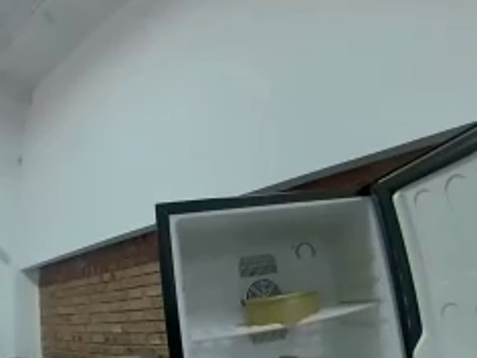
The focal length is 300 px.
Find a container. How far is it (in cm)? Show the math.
Location: (279, 302)
Edge pixels: (244, 315), (319, 305)
Span in pixels = √((319 - 244)² + (315 - 305)²) = 76 px
True span ≈ 13.6 cm
Depth = focal length × true span / span in pixels = 300 × 13.6 / 76 = 53.7 cm
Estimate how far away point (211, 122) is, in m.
1.281
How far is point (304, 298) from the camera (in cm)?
51.7
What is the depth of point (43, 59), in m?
2.245
